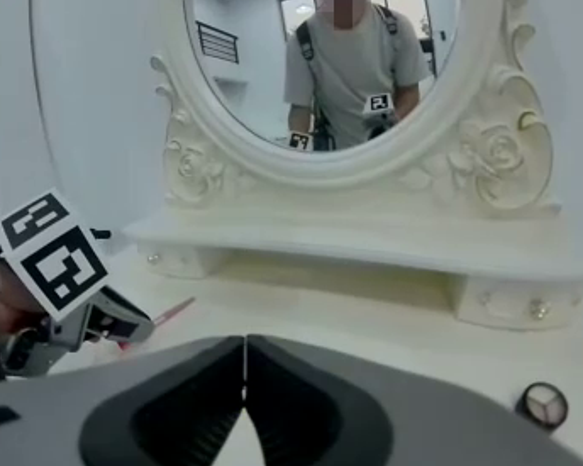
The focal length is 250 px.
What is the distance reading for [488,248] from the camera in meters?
0.27

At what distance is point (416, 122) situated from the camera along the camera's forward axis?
30.9cm

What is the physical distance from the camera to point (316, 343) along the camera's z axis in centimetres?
29.3

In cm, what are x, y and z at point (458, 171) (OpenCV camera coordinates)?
(23.3, -7.9, 32.3)

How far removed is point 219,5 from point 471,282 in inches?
22.58

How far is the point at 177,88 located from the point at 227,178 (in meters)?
0.20

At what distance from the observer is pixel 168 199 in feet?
1.69

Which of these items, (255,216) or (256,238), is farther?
(255,216)

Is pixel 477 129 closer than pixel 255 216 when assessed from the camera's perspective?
Yes

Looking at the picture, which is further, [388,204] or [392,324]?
[388,204]

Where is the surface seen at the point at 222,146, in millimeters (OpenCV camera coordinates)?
(-118, -151, 415)

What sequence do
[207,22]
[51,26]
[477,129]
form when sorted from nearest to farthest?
[477,129] → [207,22] → [51,26]

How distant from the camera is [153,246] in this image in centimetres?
42.2

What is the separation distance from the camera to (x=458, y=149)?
312 millimetres

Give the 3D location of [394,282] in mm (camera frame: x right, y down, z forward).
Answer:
(157, 76, 385)

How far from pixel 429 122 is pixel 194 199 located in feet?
1.43

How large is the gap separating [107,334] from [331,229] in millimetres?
303

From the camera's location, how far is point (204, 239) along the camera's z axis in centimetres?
37.4

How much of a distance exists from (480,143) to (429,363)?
0.904ft

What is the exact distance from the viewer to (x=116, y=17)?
0.38 m

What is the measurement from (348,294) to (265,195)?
0.690 ft

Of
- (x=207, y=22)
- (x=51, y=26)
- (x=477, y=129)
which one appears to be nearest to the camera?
(x=477, y=129)

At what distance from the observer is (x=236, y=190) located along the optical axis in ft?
1.50
